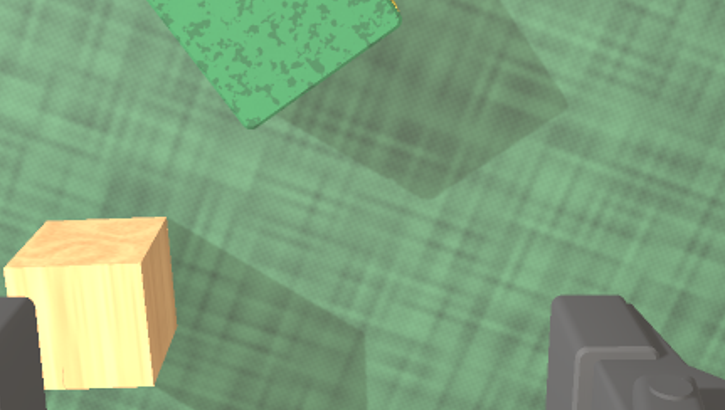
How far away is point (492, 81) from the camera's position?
30.2 cm

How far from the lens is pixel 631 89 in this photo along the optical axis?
0.995 ft

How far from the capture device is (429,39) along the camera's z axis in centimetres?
29.7

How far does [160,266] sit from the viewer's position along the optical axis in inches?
11.97

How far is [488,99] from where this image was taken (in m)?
0.304

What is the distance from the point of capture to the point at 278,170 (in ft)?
1.019

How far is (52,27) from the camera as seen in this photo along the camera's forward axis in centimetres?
29.4

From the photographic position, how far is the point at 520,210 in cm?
31.6

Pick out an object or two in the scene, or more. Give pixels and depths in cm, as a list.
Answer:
- block (98, 299): 28.0 cm
